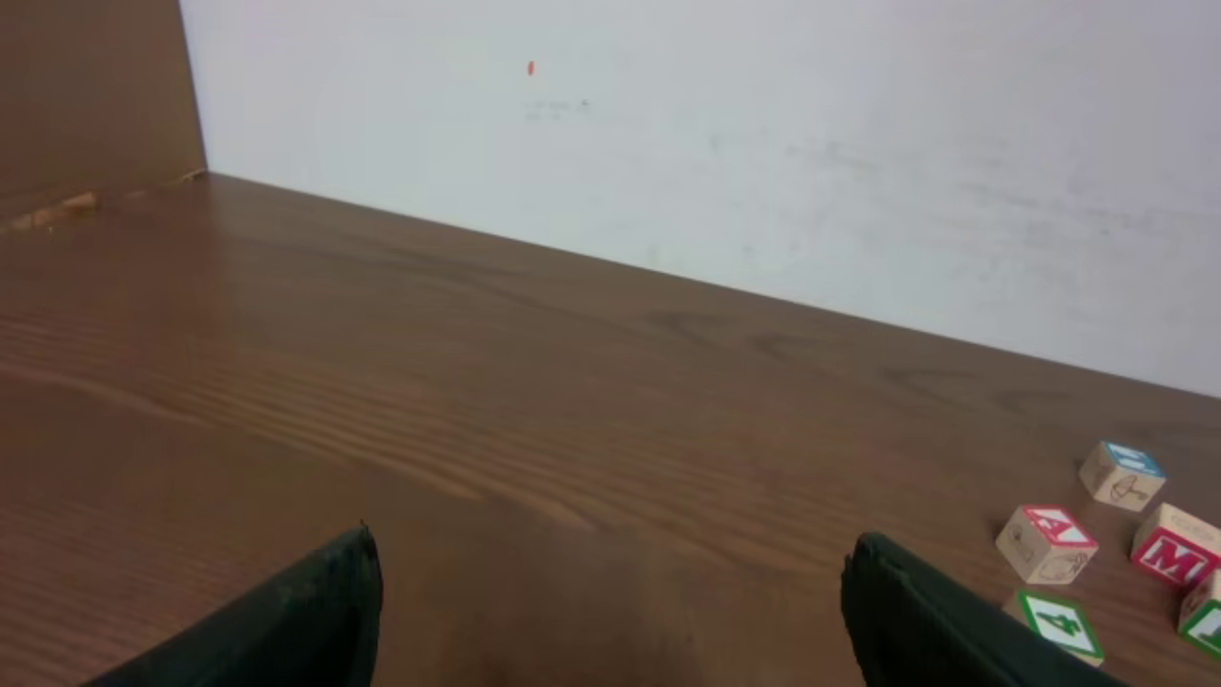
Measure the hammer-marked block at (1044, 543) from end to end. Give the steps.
Real size ~ 4.2 cm
Edge pixels: (1016, 572), (1072, 517)
Apparent size = sqrt((1072 - 1016)**2 + (572 - 517)**2) = 78 px
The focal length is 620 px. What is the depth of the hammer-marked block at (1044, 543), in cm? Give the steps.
Depth = focal length * real size / apparent size = 620 * 4.2 / 78 = 33.4 cm
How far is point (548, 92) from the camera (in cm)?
56.1
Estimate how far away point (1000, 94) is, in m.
0.49
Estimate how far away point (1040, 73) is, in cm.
47.8
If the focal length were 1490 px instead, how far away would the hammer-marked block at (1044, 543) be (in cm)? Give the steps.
Depth = focal length * real size / apparent size = 1490 * 4.2 / 78 = 80.2 cm
